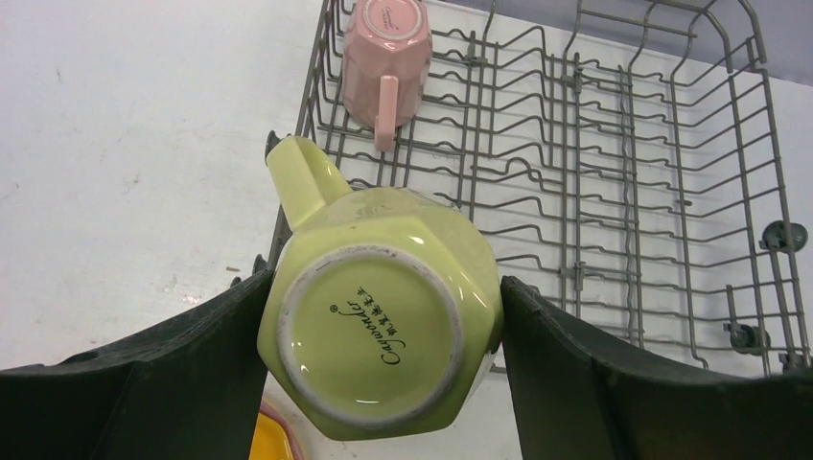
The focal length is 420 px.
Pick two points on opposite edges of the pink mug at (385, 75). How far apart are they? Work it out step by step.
True size ≈ 7.5 cm
Endpoints: (343, 75), (427, 75)
Size in pixels = 427 - 343 = 84 px
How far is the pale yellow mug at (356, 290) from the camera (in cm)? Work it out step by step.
True size ≈ 6.1 cm
Endpoints: (272, 286), (501, 298)
Size in pixels = √((501 - 272)² + (298 - 286)²) = 229 px
Depth = focal length × true size / size in pixels = 420 × 6.1 / 229 = 11.2 cm
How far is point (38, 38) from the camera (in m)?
0.405
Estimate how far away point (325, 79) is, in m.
0.440
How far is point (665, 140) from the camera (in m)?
0.483
